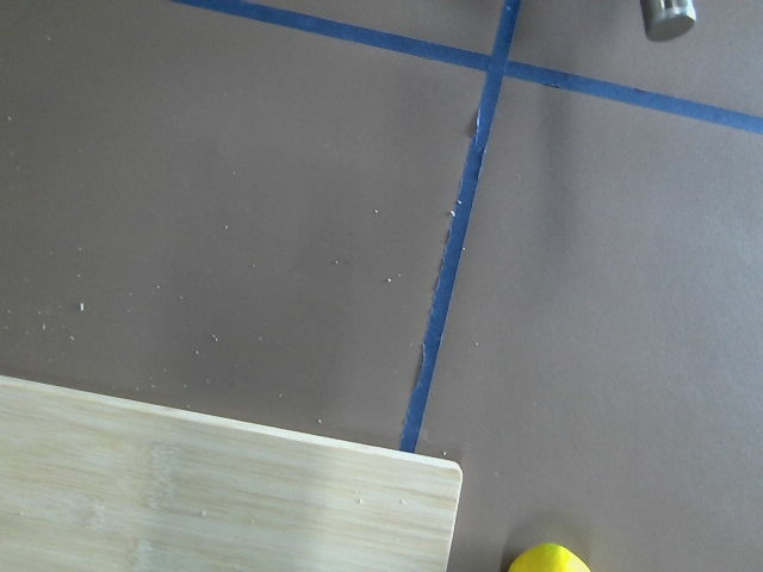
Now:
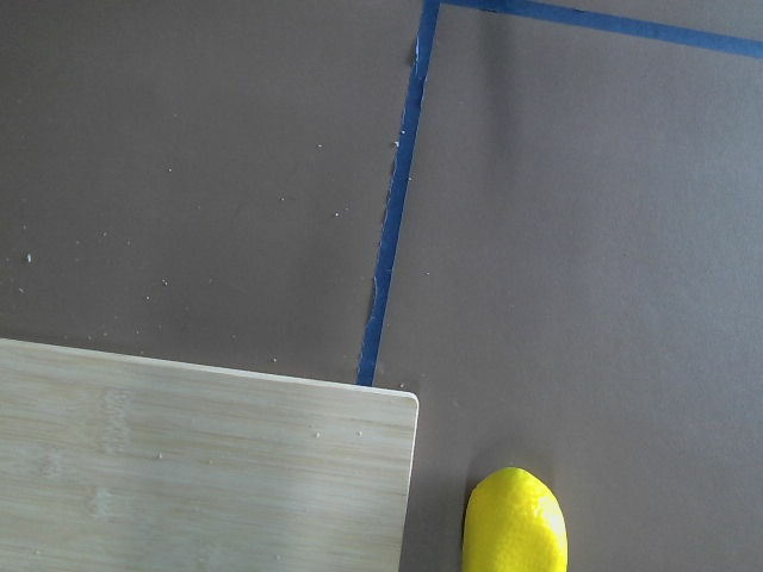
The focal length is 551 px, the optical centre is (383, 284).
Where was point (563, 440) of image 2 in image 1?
[601, 516]
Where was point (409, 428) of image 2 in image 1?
[452, 499]
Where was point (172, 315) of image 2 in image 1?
[220, 370]
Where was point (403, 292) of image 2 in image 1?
[451, 361]
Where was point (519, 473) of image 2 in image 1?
[559, 552]
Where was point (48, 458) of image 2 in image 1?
[92, 509]
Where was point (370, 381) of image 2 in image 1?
[412, 447]
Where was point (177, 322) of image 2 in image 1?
[225, 378]
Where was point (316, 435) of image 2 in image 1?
[359, 501]
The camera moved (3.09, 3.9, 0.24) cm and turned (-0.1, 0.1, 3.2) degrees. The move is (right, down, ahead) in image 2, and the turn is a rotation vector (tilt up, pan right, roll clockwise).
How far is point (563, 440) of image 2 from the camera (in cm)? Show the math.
Same point in image 1: (601, 516)
Lens distortion: small
Without the rotation = (601, 516) rotated by (0.1, -0.1, -3.2) degrees = (612, 502)
Parallax in y = 502 − 440 = 62 px
Pixels from centre = 502 − 284 = 218 px
Depth = (focal length × move down − pixels from centre × move ahead) / parallax = (551 × 3.9 − 218 × 0.24) / 62 = (2148.9 − 52.32) / 62 = 2096.58 / 62 = 33.8 cm
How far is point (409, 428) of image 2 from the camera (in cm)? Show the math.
Same point in image 1: (452, 499)
Lens distortion: small
Without the rotation = (452, 499) rotated by (0.1, -0.1, -3.2) degrees = (463, 494)
Parallax in y = 494 − 428 = 66 px
Pixels from centre = 494 − 284 = 210 px
Depth = (focal length × move down − pixels from centre × move ahead) / parallax = (551 × 3.9 − 210 × 0.24) / 66 = (2148.9 − 50.4) / 66 = 2098.5 / 66 = 31.8 cm
